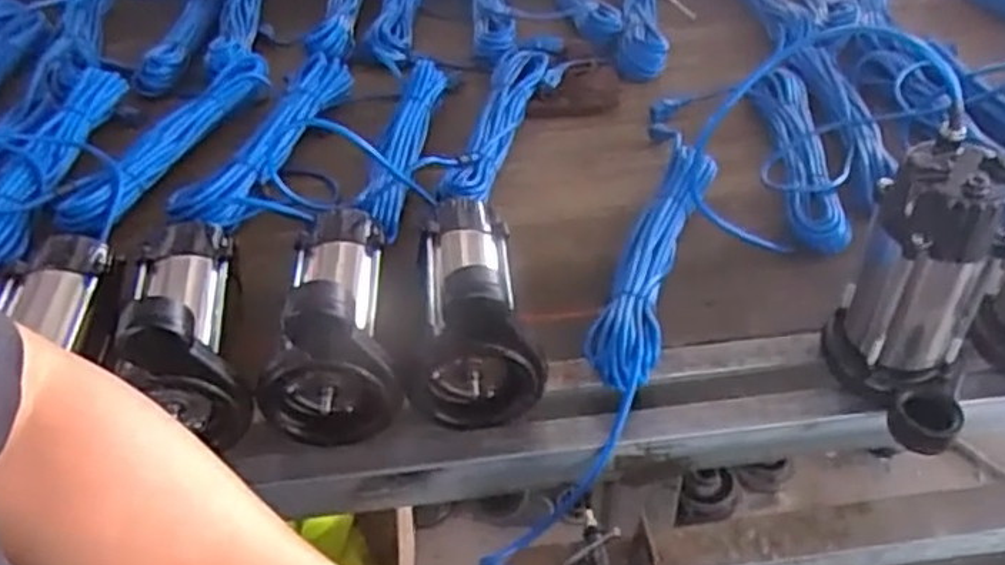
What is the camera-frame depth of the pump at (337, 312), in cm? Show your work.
Edge pixels: (322, 213), (352, 444)
Actual size across the view ≈ 22.0 cm
Size in the image = √((352 - 322)² + (444 - 213)²) = 233 px
Focal length ≈ 860 px
Depth = focal length × actual size / size in the image = 860 × 22.0 / 233 = 81.2 cm
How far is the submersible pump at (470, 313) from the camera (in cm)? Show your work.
Edge pixels: (475, 198), (475, 429)
Actual size across the view ≈ 22.2 cm
Size in the image = 429 - 198 = 231 px
Depth = focal length × actual size / size in the image = 860 × 22.2 / 231 = 82.6 cm
